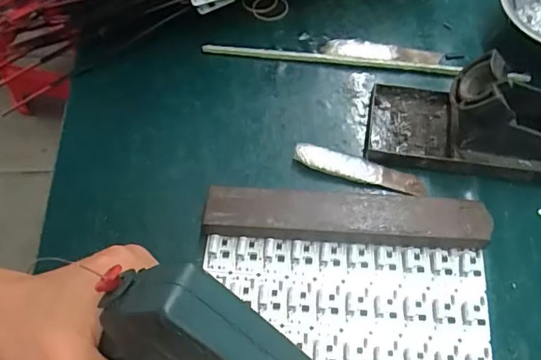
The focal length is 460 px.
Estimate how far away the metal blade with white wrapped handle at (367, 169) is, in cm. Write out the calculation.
Edge pixels: (293, 152), (426, 189)
Actual size ≈ 10.6 cm
Size in pixels = √((426 − 293)² + (189 − 152)²) = 138 px
Distance = focal length × actual size / size in pixels = 460 × 10.6 / 138 = 35.3 cm
